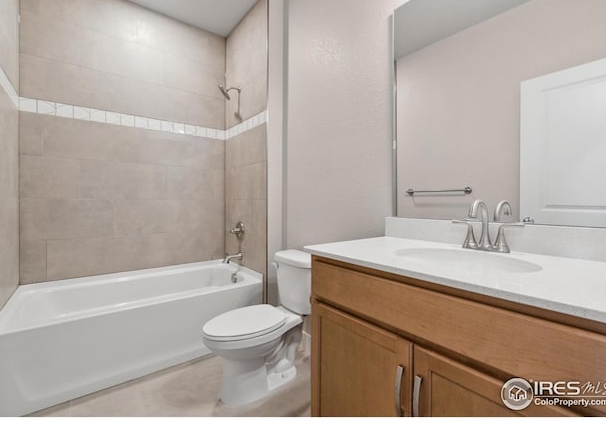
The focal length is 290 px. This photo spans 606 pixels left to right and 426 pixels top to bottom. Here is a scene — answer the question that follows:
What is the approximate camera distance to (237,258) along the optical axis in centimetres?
253

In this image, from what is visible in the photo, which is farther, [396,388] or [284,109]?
[284,109]

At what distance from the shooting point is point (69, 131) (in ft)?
6.60

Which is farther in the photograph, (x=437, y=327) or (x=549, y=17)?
(x=549, y=17)

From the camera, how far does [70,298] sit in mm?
1942

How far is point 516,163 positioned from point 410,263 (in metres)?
0.62

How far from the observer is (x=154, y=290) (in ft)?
7.43

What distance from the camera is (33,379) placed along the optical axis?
137cm

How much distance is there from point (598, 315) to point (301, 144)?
1.77 metres

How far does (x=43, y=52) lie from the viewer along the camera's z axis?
193 cm

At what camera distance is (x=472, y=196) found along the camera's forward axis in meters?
1.22

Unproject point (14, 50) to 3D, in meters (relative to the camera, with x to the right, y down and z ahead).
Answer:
(-1.76, -0.99, 1.75)

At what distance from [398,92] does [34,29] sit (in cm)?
237

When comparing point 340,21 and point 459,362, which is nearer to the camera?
point 459,362

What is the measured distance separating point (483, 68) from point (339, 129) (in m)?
0.79

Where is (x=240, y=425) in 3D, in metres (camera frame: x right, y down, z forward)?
(-0.13, 0.46, 0.61)

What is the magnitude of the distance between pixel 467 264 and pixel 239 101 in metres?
2.20

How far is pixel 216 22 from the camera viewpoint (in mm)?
2496

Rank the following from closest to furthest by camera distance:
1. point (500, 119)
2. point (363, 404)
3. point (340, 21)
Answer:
point (363, 404)
point (500, 119)
point (340, 21)

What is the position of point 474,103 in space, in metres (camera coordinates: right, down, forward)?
(0.73, -0.47, 1.23)

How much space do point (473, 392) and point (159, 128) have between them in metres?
2.57

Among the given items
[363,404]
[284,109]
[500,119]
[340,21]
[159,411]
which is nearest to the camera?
[363,404]

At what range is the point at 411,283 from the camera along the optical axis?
816mm
